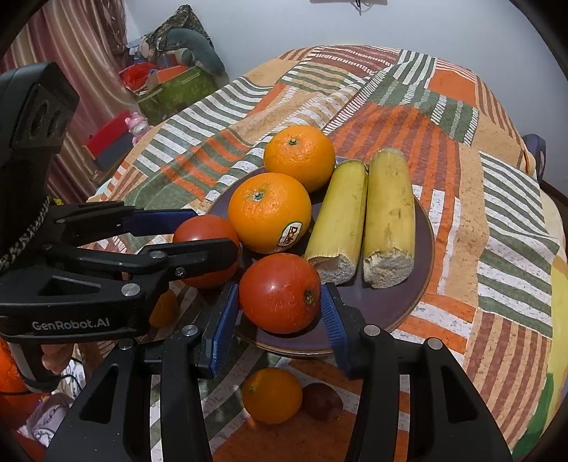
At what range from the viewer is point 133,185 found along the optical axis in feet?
1.00

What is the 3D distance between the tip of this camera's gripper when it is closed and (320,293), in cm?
2.6

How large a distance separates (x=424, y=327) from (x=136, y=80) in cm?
186.5

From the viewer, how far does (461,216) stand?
0.468 ft

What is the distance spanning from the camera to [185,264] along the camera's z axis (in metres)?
0.09

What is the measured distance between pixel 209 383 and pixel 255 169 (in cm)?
20.6

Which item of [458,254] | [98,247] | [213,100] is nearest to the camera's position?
[458,254]

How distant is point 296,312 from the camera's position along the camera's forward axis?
10.2cm

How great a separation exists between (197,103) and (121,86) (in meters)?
1.51

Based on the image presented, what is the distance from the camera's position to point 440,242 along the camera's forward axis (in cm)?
14.5

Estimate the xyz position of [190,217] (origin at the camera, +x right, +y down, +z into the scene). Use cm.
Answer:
(-6.6, -1.4, 15.7)

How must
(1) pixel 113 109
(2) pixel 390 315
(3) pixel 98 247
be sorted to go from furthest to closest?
(1) pixel 113 109
(3) pixel 98 247
(2) pixel 390 315

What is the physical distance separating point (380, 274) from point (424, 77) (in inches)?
19.01

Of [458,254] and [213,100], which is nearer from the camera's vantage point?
[458,254]

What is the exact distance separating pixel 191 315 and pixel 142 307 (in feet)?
0.34

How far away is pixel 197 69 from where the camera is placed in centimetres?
113.8

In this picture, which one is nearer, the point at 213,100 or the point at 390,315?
the point at 390,315

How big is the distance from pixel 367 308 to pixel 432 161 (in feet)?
0.62

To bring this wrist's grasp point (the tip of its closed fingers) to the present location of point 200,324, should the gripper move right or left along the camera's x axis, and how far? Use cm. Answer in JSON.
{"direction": "left", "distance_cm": 3.3}

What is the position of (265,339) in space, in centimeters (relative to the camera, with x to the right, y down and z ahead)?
(-0.7, 6.1, 12.0)

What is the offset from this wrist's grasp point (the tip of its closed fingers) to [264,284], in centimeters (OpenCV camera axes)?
(-0.8, -1.3, -2.4)

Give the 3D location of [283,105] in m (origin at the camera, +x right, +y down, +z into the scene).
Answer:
(0.010, -0.220, 0.323)

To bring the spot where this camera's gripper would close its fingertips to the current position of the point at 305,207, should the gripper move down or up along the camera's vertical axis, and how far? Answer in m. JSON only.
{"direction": "up", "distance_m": 0.056}

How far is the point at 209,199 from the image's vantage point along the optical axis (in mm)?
220

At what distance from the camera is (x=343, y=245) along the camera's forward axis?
0.13 meters

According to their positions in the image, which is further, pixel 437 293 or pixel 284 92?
pixel 284 92

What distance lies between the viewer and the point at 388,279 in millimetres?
126
